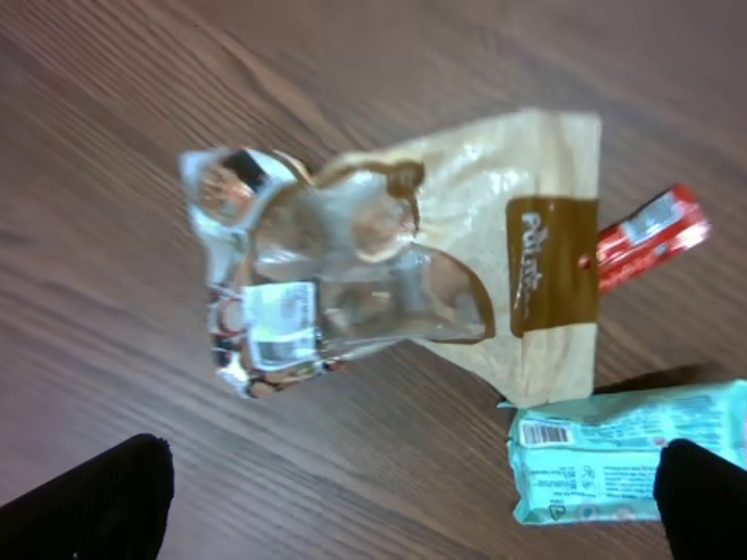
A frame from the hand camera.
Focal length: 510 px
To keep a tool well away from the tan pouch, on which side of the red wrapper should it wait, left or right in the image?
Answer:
Right.
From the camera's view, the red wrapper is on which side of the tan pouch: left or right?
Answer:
Right.
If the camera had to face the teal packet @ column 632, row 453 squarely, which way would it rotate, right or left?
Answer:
Right.
